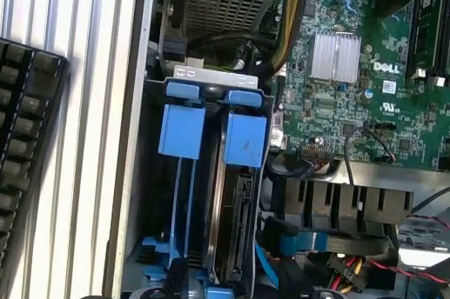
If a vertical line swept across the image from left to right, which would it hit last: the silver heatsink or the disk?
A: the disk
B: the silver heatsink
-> B
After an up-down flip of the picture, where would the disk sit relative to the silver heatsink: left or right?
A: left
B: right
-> A
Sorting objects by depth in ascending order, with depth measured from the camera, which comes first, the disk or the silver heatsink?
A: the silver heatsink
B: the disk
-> B
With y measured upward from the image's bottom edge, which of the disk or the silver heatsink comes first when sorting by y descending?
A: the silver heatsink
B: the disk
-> A
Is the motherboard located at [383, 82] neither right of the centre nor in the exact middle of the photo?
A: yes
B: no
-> B
